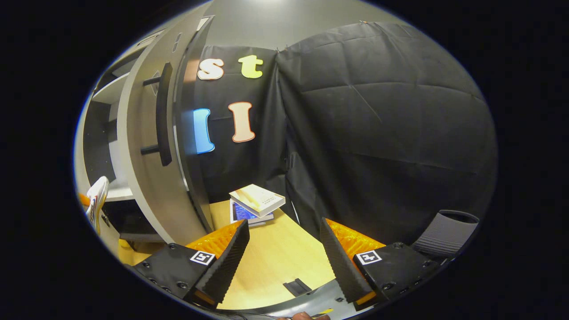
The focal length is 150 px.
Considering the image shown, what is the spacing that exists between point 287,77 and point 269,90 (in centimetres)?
18.3

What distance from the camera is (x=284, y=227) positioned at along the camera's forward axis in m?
0.602

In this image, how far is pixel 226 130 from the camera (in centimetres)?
79.1

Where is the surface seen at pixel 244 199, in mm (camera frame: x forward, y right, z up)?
(670, -206, -205)

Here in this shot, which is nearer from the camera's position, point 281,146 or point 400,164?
point 400,164

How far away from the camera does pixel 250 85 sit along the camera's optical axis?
0.816 metres

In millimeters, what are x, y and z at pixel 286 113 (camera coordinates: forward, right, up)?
(912, 11, 388)

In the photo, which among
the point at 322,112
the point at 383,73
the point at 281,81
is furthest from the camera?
the point at 281,81

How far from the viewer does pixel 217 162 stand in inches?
31.25

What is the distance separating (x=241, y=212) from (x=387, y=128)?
2.576 ft

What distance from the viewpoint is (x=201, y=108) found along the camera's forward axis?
0.640 m

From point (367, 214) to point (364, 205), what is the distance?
0.062 meters

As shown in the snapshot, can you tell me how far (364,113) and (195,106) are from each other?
0.872 m

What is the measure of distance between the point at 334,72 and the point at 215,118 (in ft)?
2.342

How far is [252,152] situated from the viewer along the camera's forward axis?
932mm

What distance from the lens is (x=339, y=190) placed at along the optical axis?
72.0 centimetres

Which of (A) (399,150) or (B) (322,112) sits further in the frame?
(B) (322,112)

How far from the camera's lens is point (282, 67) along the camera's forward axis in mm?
811

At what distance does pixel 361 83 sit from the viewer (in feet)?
1.471

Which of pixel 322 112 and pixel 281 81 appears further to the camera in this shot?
pixel 281 81

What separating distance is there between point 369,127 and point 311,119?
345 millimetres

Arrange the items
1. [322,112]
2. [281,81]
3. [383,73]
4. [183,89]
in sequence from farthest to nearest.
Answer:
1. [281,81]
2. [322,112]
3. [383,73]
4. [183,89]

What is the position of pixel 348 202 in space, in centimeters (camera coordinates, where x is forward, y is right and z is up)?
(68.2, 34.1, -23.9)
